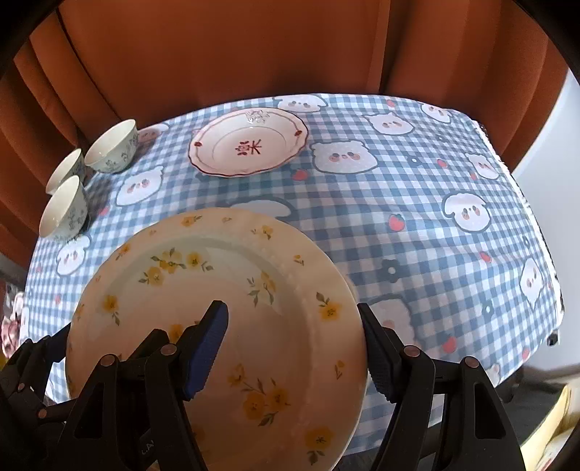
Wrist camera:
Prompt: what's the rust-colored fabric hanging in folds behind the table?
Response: A curtain

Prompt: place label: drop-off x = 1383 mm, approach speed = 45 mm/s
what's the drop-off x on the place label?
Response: The drop-off x is 1383 mm.

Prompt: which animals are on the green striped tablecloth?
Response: The tablecloth is blue and white checked, not green striped, and it has white sheep-like shapes on it.

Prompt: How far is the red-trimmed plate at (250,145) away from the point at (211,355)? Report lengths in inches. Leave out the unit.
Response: 12.3

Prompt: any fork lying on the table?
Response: No, there's no fork on the table.

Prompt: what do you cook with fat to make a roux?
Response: Flour

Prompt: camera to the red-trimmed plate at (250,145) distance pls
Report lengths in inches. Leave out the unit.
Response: 12.6

